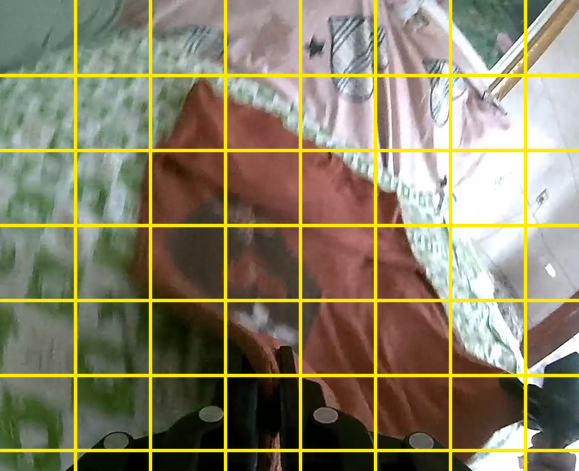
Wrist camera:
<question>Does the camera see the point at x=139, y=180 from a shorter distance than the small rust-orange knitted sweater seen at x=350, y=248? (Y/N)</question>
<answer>Y</answer>
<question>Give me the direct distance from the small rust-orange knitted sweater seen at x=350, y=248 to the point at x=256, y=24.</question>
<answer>46.2cm</answer>
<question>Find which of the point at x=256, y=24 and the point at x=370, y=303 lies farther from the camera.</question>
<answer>the point at x=256, y=24</answer>
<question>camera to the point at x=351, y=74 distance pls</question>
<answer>62.3cm</answer>
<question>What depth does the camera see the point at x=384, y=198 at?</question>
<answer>64.1cm</answer>
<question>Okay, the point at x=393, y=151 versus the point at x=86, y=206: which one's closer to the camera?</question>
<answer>the point at x=86, y=206</answer>
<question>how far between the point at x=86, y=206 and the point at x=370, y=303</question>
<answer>32.8cm</answer>
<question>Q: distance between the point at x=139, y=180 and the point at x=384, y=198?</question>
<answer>51.0cm</answer>
